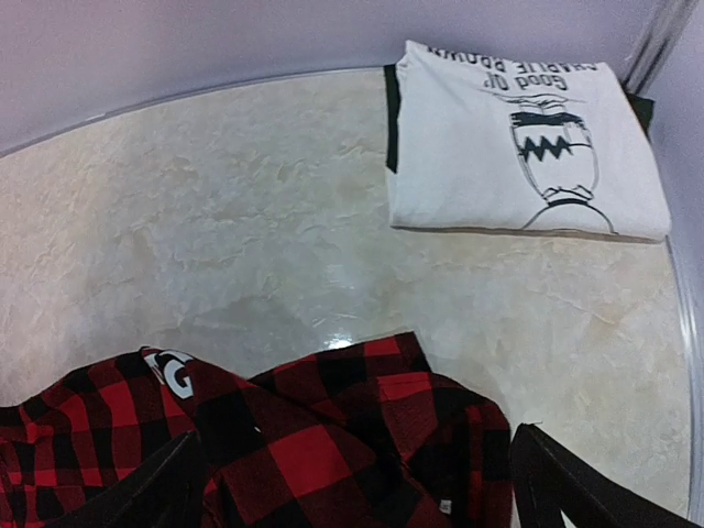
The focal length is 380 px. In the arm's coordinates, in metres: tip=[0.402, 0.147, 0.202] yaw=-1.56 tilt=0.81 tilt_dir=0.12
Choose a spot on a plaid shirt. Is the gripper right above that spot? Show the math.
Plaid shirt: at (330, 439)
Spot straight below the gripper: (384, 425)
Gap right in the picture ≈ -0.031 m
Gap up in the picture ≈ -0.007 m
Picture right, in the arm's axes = (cos(yaw), sin(yaw)) = (cos(-1.56), sin(-1.56)) = (0.011, -1.000)
Picture up, in the arm's axes = (-sin(yaw), cos(yaw)) = (1.000, 0.011)
Move = gap right · picture right + gap up · picture up = -0.031 · (0.011, -1.000) + (-0.007) · (1.000, 0.011) = (-0.007, 0.031) m
Goal = tip + move = (0.402, 0.147) + (-0.007, 0.031) = (0.395, 0.178) m
Distance to move = √((-0.007)² + 0.031²) = 0.032 m
Lined up (within 0.02 m)? 0.032 ≥ 0.02, so no
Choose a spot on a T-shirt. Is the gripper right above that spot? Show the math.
T-shirt: at (517, 143)
Spot straight below the gripper: (384, 425)
Gap right in the picture ≈ 0.130 m
Gap up in the picture ≈ 0.221 m
Picture right, in the arm's axes = (cos(yaw), sin(yaw)) = (cos(-1.56), sin(-1.56)) = (0.011, -1.000)
Picture up, in the arm's axes = (-sin(yaw), cos(yaw)) = (1.000, 0.011)
Move = gap right · picture right + gap up · picture up = 0.130 · (0.011, -1.000) + 0.221 · (1.000, 0.011) = (0.222, -0.128) m
Goal = tip + move = (0.402, 0.147) + (0.222, -0.128) = (0.624, 0.019) m
Distance to move = √(0.222² + (-0.128)²) = 0.256 m
Lined up (within 0.02 m)? 0.256 ≥ 0.02, so no
